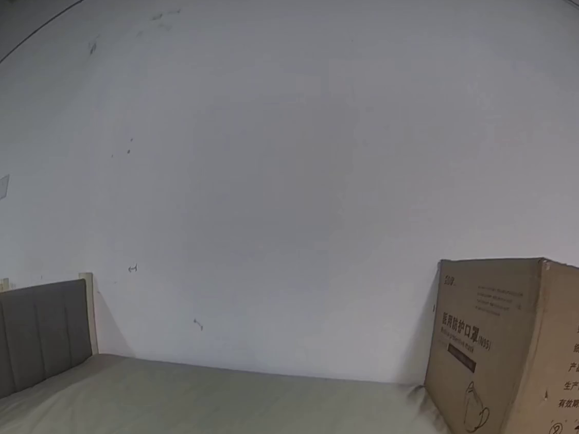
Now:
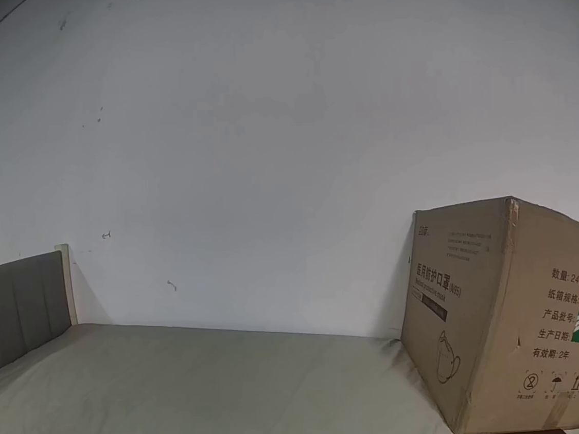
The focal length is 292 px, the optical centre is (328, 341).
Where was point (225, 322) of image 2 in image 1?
[250, 363]
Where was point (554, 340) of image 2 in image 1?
[577, 391]
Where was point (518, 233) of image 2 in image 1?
[548, 292]
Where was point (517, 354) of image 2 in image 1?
[544, 405]
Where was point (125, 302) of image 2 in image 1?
[149, 336]
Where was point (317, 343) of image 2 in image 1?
[344, 389]
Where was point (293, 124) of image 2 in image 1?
[324, 170]
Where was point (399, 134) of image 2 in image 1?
[426, 183]
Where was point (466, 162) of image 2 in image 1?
[489, 211]
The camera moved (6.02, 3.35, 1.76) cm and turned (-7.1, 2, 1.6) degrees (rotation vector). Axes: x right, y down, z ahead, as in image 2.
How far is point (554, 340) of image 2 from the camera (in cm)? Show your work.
Same point in image 1: (577, 391)
Lens distortion: too large to triangulate
Depth ≈ 49.4 cm
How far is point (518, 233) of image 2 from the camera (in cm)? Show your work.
Same point in image 1: (548, 292)
Lens distortion: too large to triangulate
Depth ≈ 42.5 cm
